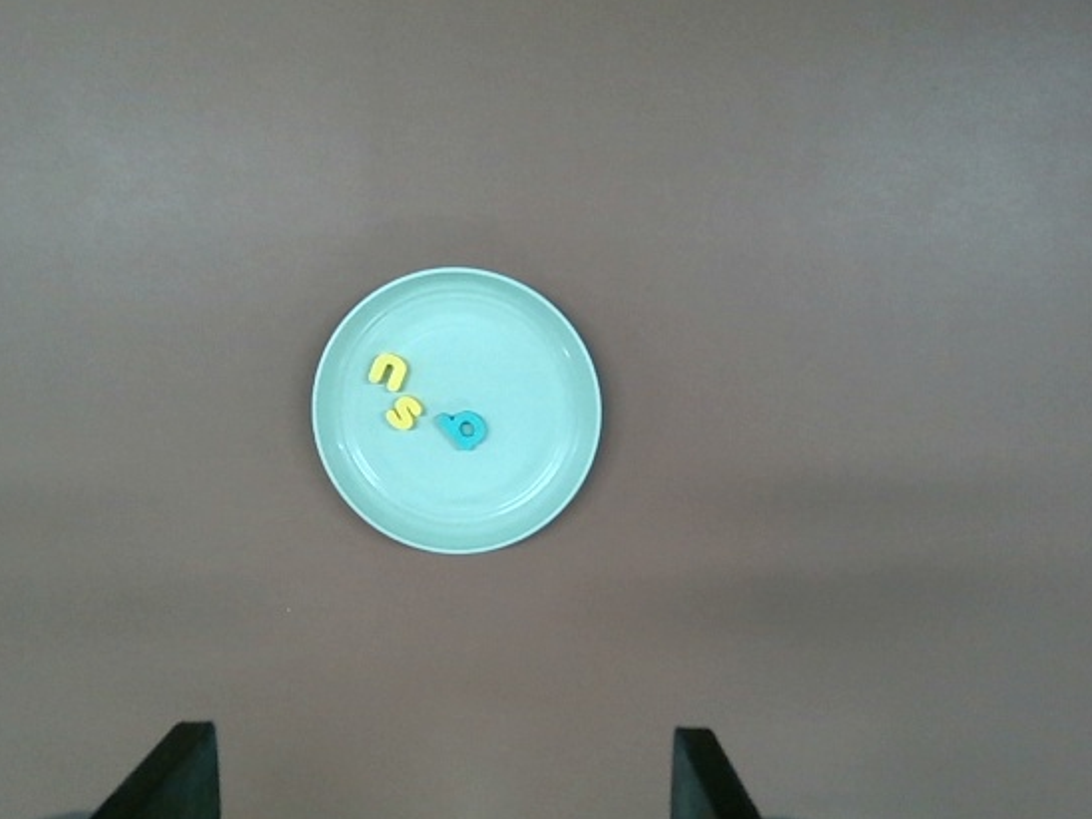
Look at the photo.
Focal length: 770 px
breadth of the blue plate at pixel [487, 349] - 19.8 centimetres
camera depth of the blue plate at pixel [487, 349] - 53.8 centimetres
